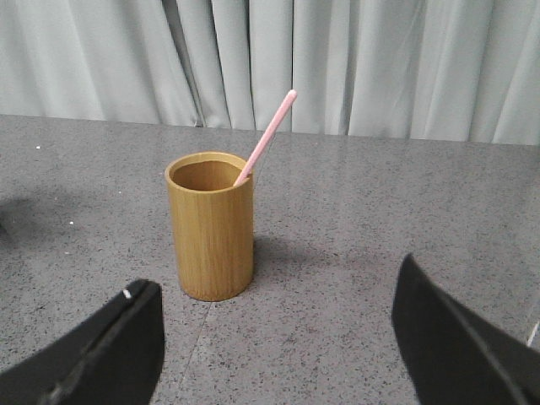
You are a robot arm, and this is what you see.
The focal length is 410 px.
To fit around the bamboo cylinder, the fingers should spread 7.6 cm.
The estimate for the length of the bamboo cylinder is 15.0 cm.
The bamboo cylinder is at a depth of 36.5 cm.
